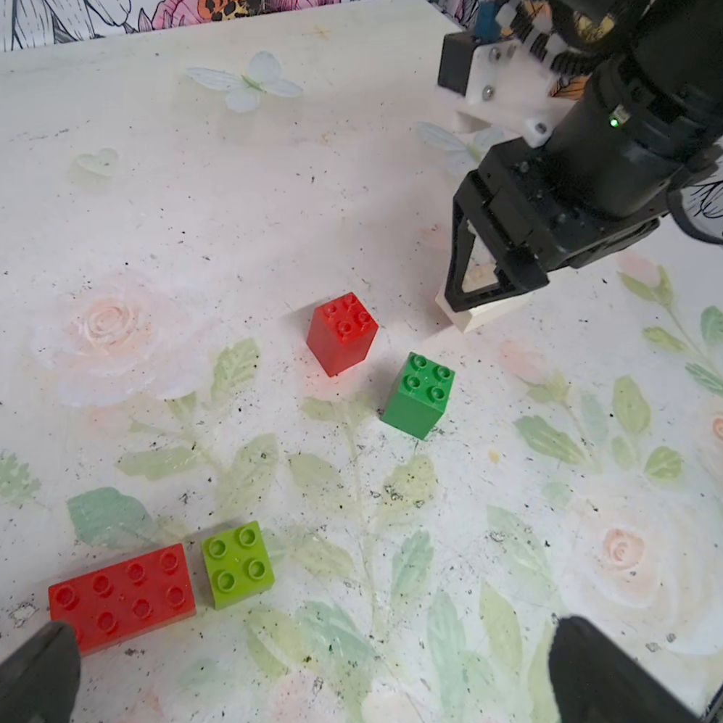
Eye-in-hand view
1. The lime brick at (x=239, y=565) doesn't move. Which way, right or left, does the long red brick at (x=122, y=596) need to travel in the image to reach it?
Right.
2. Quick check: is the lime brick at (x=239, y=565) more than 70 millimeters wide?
Nope.
